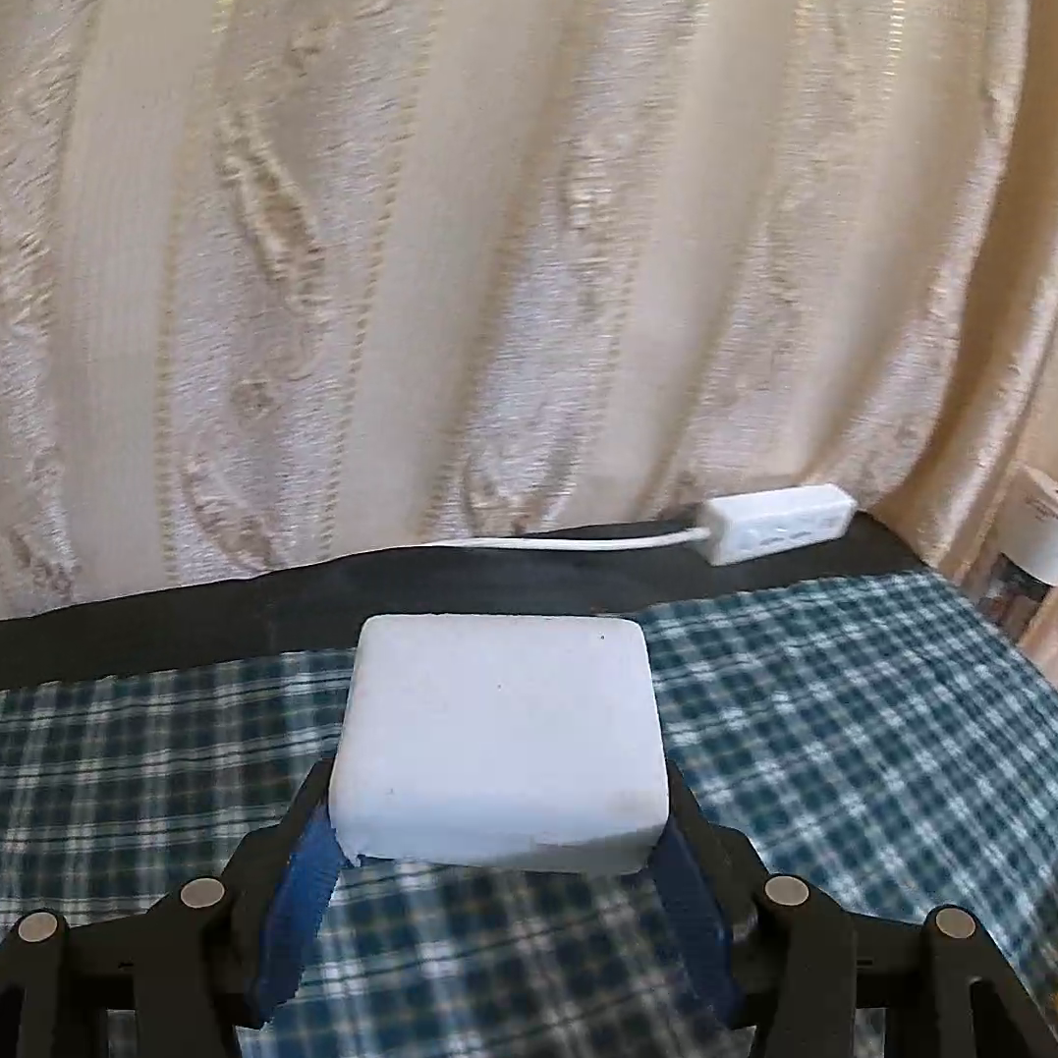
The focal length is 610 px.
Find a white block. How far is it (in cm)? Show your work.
Pixel: (503, 742)
Edge pixels: (342, 735), (662, 748)
Span in the image = sqrt((662 - 342)**2 + (748 - 735)**2) = 320 px
Actual span ~ 5.8 cm
Depth = focal length * actual span / span in the image = 610 * 5.8 / 320 = 11.1 cm
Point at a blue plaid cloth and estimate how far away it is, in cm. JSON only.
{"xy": [481, 1034], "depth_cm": 18.3}
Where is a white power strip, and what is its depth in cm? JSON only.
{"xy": [753, 525], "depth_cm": 43.4}
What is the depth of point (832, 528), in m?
0.493
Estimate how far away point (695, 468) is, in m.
0.428
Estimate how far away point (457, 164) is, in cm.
22.6
